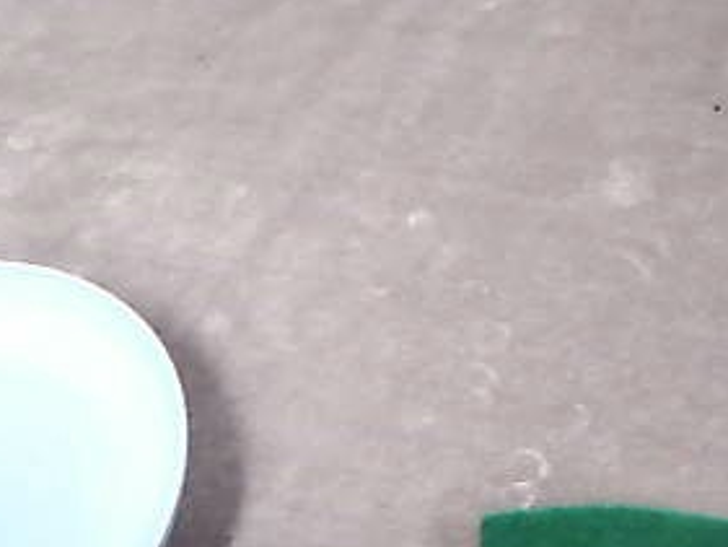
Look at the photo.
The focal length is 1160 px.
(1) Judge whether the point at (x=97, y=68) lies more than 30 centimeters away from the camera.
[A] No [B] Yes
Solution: B
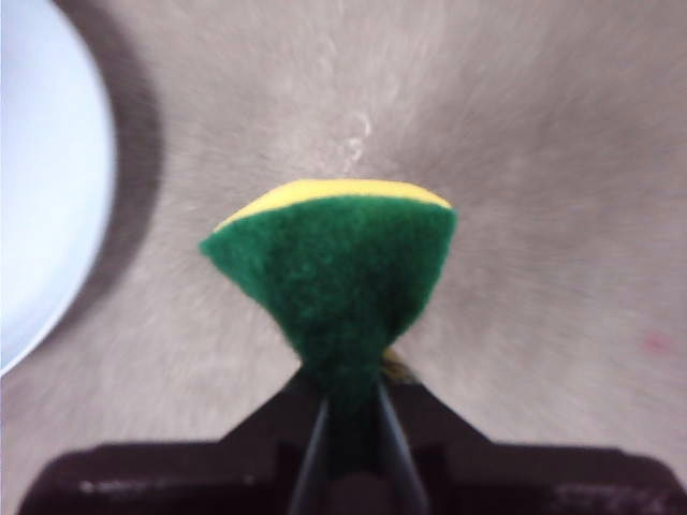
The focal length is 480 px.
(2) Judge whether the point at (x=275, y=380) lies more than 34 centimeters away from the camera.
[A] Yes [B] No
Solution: B
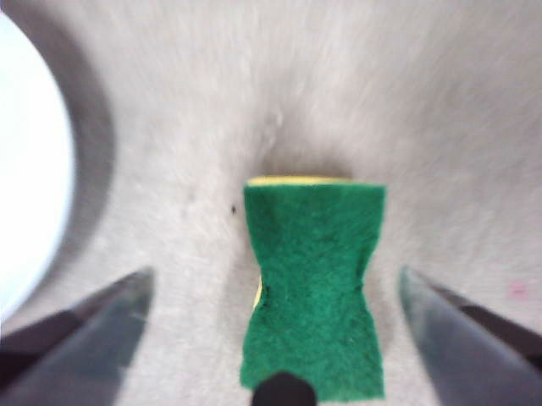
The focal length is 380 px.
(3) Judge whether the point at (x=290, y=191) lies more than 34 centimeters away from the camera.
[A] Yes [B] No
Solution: B
